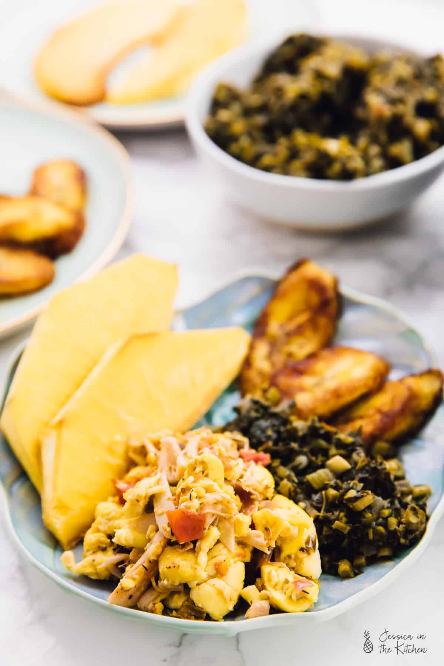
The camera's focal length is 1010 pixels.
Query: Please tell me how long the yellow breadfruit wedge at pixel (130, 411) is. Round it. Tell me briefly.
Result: Estimated 13 centimeters.
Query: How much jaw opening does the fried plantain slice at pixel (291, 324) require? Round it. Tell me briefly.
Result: 4 centimeters or so.
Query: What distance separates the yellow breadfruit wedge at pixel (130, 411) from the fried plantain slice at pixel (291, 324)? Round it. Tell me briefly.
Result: Estimated: 12 centimeters.
